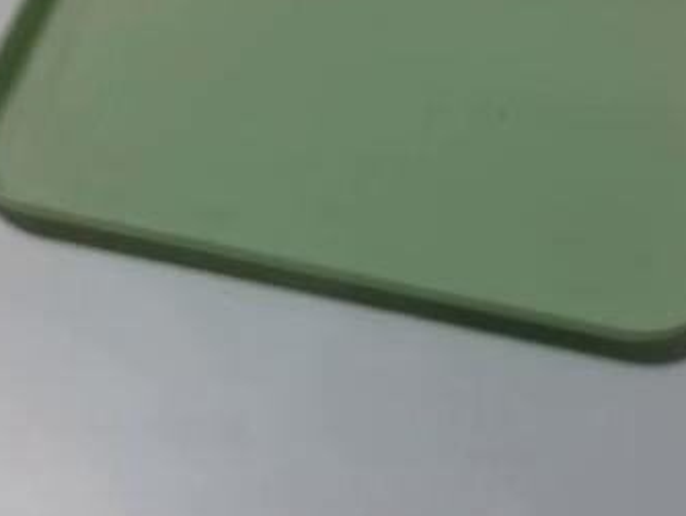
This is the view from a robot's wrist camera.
Please report the distance between the lens and point (130, 447). Answer in a sentence.
Point (130, 447) sits 344 mm from the camera.

Next, the distance between point (130, 447) and point (52, 220). Answer in a sentence.
Point (130, 447) and point (52, 220) sit about 77 mm from each other.

How far off is point (325, 89) from whoever took this picture? Answer in a sentence.
As far as I can tell, point (325, 89) is 403 mm from the camera.

please estimate depth for point (569, 492)
Answer in a sentence.
Point (569, 492) sits 334 mm from the camera.

